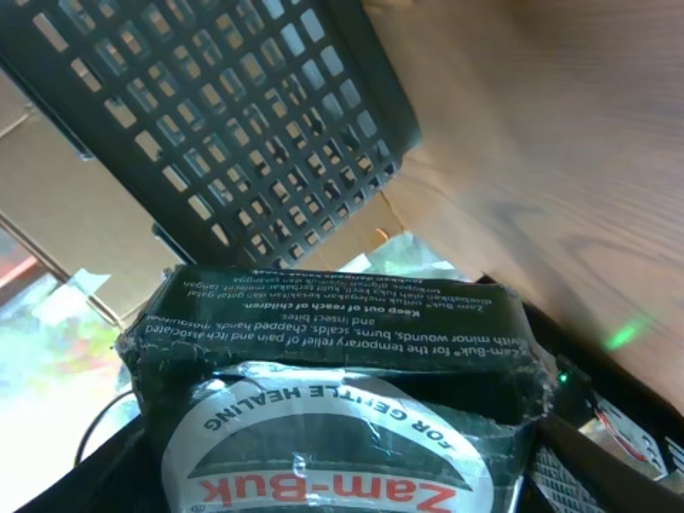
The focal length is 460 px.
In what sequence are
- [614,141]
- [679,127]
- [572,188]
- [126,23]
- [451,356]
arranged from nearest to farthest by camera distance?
[451,356]
[679,127]
[614,141]
[572,188]
[126,23]

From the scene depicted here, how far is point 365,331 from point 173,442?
3.6cm

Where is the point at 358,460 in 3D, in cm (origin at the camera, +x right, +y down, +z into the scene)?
(0.2, 3.2, 7.2)

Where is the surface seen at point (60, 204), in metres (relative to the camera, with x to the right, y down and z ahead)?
(-0.497, -0.092, 0.791)

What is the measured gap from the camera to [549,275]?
1.492ft

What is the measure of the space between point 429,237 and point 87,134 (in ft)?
1.98

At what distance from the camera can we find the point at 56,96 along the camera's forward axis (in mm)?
339

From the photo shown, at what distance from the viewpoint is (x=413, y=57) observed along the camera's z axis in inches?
15.95

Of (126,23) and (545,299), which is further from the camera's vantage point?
(545,299)

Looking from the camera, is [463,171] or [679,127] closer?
[679,127]

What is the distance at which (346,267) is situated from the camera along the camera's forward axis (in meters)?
1.04

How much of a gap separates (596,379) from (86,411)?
3.150 feet

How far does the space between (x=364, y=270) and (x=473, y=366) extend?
0.99 metres

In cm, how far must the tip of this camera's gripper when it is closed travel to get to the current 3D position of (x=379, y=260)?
97.6

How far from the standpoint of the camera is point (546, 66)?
0.854ft

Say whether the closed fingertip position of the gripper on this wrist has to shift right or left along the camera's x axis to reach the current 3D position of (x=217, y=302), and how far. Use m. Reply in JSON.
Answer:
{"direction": "left", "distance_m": 0.017}

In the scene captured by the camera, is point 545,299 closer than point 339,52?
No

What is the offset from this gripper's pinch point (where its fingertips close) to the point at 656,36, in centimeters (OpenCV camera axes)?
(13.1, -12.4, 9.6)

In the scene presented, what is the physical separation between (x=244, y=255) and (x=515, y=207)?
0.869 ft

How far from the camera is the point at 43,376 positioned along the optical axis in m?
0.91

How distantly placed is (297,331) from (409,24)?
14.27 inches

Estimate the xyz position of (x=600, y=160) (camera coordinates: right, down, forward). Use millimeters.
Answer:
(149, -56, 272)

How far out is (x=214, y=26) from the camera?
384 mm

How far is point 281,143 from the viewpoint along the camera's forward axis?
0.45m

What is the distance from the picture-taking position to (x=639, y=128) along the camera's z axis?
23.1 cm

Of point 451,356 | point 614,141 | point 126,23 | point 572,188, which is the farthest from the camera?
point 126,23

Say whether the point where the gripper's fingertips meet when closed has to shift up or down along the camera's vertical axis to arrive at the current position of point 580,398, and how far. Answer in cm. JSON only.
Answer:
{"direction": "down", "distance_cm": 11.4}
